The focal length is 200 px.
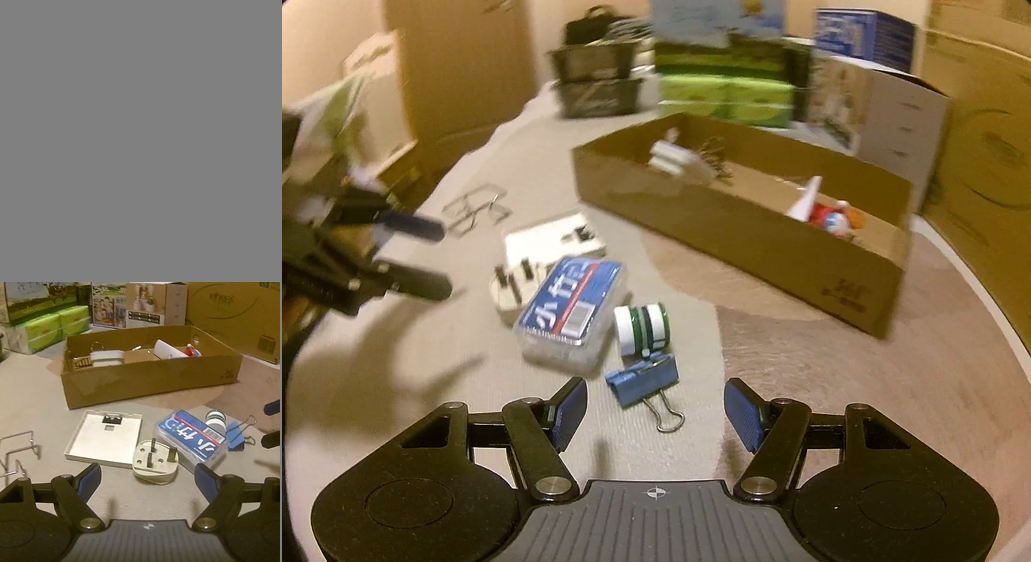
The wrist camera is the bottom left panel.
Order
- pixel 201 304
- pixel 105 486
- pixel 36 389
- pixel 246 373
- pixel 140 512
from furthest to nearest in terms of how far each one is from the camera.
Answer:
pixel 201 304, pixel 246 373, pixel 36 389, pixel 105 486, pixel 140 512

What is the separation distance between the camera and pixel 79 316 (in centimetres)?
58.8

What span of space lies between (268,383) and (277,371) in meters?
0.108

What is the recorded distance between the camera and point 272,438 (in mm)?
195

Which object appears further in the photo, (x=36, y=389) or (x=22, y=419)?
(x=36, y=389)

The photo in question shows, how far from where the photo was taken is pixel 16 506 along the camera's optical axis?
0.061 m

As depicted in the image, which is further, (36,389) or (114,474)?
(36,389)

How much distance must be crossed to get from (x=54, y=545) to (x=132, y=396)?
0.949 ft

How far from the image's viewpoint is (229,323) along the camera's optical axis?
487mm

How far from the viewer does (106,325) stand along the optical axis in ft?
2.195

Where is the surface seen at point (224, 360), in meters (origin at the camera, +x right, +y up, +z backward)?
(0.155, 0.113, -0.331)

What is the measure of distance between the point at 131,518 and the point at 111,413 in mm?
161

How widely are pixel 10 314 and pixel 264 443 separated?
2.209 feet

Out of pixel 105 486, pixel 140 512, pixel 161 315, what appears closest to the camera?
pixel 140 512

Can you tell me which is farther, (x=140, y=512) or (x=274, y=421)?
(x=274, y=421)

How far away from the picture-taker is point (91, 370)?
0.891 ft

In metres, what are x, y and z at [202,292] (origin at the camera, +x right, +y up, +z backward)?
(0.180, 0.383, -0.472)

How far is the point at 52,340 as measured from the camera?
53.6cm

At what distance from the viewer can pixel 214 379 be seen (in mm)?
354

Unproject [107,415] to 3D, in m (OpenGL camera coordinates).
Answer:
(-0.048, 0.010, -0.293)

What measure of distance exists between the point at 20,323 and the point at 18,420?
38.4cm

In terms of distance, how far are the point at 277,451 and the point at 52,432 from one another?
1.083ft

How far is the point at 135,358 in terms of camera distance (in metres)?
0.452
